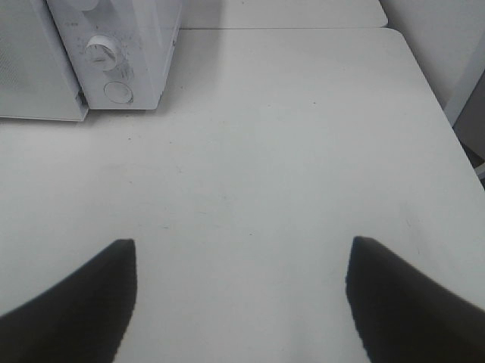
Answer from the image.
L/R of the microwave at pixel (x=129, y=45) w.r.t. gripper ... left
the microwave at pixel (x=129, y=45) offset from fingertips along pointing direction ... 37.1 centimetres
